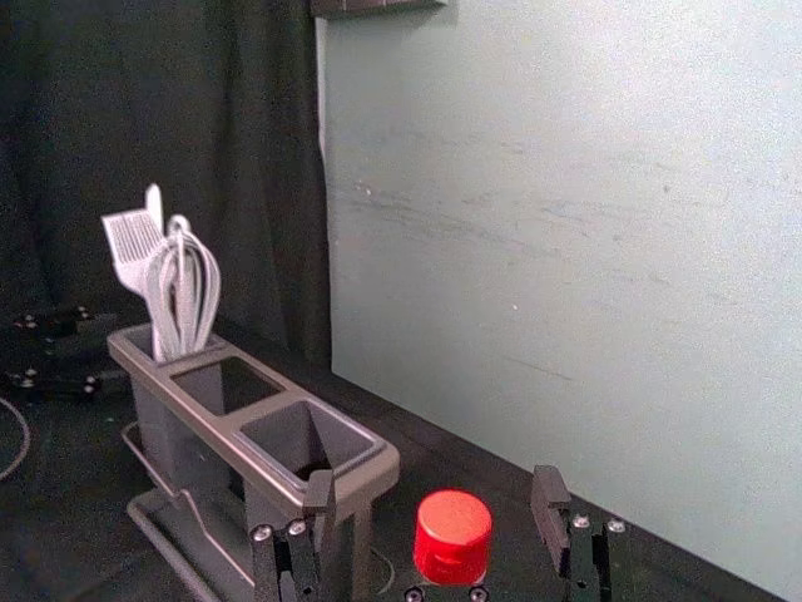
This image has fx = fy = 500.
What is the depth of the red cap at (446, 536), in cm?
19.1
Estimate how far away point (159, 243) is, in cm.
30.8
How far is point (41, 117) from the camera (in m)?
0.716
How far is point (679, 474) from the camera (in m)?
0.697
